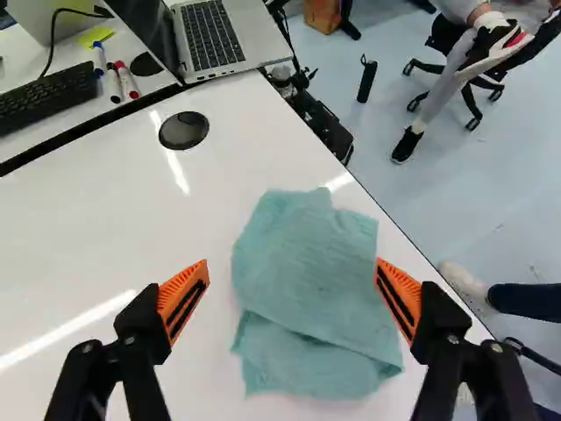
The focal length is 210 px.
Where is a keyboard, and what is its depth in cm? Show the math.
Pixel: (215, 47)
Edges: (188, 39), (233, 29)
Size in pixels = sqrt((233 - 188)^2 + (39 - 29)^2) = 46 px
Real size ≈ 10.1 cm
Distance from the camera = focal length * real size / size in pixels = 210 * 10.1 / 46 = 46.1 cm
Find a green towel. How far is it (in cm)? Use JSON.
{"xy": [316, 337], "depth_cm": 20.2}
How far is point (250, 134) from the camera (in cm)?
36.3
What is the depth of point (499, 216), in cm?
113.0
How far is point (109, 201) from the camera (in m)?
0.321
